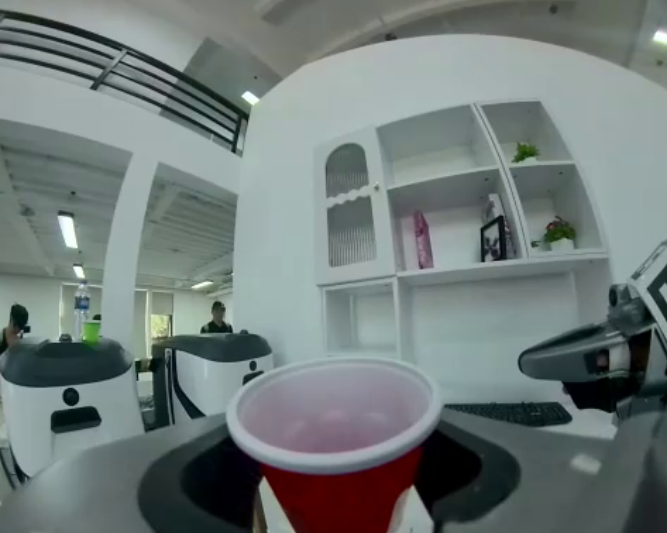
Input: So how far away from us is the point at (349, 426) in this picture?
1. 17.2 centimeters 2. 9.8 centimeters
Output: 2. 9.8 centimeters
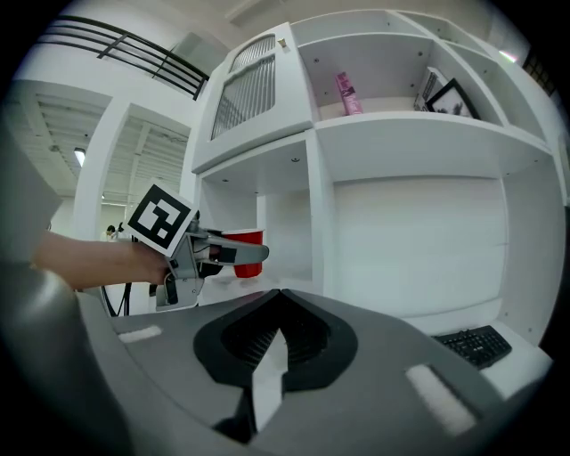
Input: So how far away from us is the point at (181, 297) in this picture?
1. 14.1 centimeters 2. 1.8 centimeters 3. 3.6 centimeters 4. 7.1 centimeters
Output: 1. 14.1 centimeters
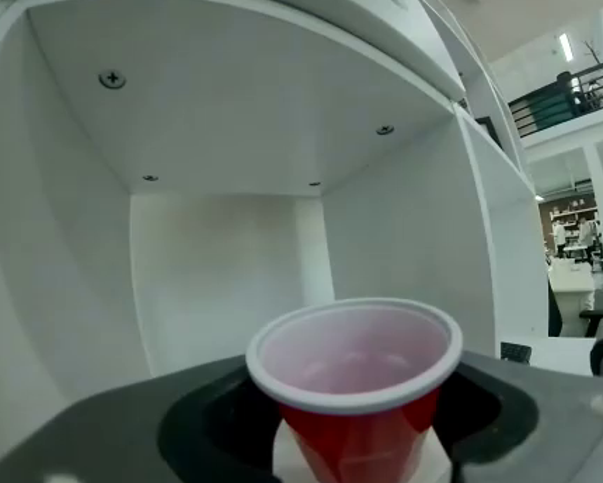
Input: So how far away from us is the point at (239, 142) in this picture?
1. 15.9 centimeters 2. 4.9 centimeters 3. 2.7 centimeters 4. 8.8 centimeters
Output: 1. 15.9 centimeters
